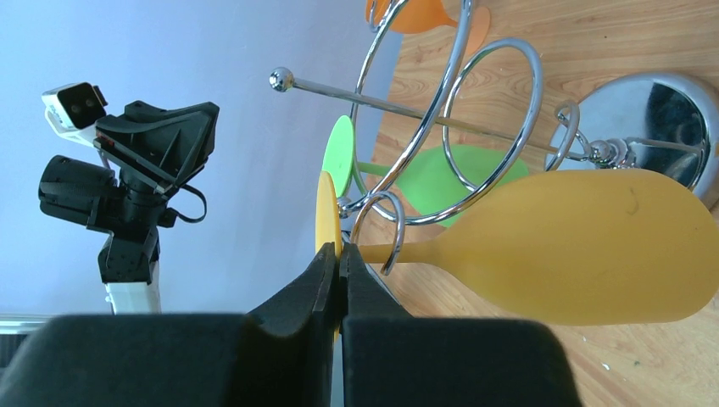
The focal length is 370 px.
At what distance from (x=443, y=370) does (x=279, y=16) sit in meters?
0.845

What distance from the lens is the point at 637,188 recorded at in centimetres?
16.4

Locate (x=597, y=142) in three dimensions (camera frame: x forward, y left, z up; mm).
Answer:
(309, -206, 51)

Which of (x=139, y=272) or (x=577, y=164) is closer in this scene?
(x=577, y=164)

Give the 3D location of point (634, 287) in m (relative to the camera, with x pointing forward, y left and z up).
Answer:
(0.150, -0.116, -0.036)

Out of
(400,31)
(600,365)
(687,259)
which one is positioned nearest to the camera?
(687,259)

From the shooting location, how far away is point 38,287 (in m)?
0.770

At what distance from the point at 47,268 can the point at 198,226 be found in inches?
12.26

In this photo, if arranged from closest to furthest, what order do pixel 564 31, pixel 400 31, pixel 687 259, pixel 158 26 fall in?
1. pixel 687 259
2. pixel 564 31
3. pixel 400 31
4. pixel 158 26

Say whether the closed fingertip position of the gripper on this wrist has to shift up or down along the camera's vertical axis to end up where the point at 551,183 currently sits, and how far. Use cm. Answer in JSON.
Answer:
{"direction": "up", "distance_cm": 2.8}

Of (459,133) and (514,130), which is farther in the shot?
(459,133)

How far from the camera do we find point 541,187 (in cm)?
16.7

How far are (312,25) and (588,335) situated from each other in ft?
2.432

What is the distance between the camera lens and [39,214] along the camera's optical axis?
2.395 ft

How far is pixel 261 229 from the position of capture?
2.893ft

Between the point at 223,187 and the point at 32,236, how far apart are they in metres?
0.386

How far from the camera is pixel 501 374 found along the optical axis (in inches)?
1.19

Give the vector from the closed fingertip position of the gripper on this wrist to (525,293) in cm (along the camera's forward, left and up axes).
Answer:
(0.7, -7.9, -2.0)

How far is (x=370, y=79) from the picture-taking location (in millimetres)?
843

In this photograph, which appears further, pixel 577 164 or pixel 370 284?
pixel 577 164

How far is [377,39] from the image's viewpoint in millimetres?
265

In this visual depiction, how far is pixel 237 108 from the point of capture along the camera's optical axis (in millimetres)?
786

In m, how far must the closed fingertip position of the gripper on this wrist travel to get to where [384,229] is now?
0.583

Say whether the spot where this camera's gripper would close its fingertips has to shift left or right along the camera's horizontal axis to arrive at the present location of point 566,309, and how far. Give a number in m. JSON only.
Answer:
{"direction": "right", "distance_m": 0.095}

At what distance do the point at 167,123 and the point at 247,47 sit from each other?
460 mm

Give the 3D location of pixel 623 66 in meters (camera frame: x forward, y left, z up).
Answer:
(0.334, -0.248, 0.125)

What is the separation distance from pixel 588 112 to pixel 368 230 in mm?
517
